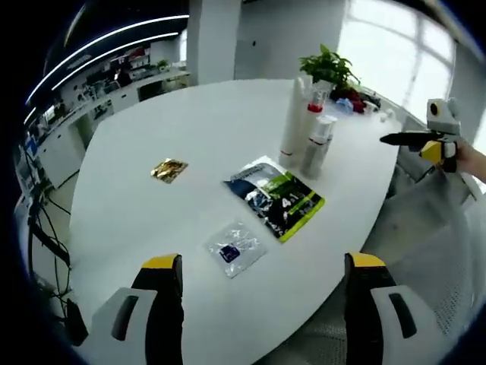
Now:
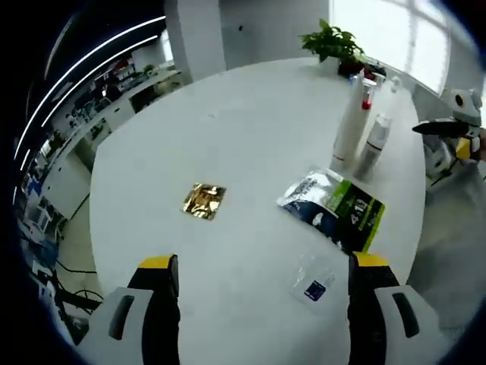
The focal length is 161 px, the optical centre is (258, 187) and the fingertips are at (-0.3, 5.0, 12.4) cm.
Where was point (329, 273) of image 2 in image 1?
[247, 240]
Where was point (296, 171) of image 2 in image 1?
[247, 160]
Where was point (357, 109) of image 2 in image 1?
[297, 107]
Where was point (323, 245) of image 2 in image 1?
[250, 217]
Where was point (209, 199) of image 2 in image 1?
[173, 169]
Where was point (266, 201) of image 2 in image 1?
[216, 178]
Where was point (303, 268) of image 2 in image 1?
[225, 233]
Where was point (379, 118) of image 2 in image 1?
[323, 118]
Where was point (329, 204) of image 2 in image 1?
[265, 187]
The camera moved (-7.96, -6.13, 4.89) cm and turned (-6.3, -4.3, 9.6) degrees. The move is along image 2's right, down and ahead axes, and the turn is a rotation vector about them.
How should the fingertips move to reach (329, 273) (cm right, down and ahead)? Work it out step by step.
In image 1: (247, 240)
Lens distortion: too large to triangulate
Estimated depth: about 17.4 cm
Right of the camera: about 9.3 cm
Down from the camera: about 11.3 cm
From the fingertips = (right, down, depth) - fingertips = (9.3, 11.3, 17.4) - (-0.3, 5.0, 12.4) = (9.6, 6.3, 5.0) cm
Between the fingers? no
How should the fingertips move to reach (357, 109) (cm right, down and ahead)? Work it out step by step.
In image 1: (297, 107)
Lens distortion: too large to triangulate
Estimated depth: about 16.8 cm
Right of the camera: about 13.3 cm
Down from the camera: about -10.5 cm
From the fingertips = (right, down, depth) - fingertips = (13.3, -10.5, 16.8) - (-0.3, 5.0, 12.4) = (13.6, -15.5, 4.4) cm
Between the fingers? no
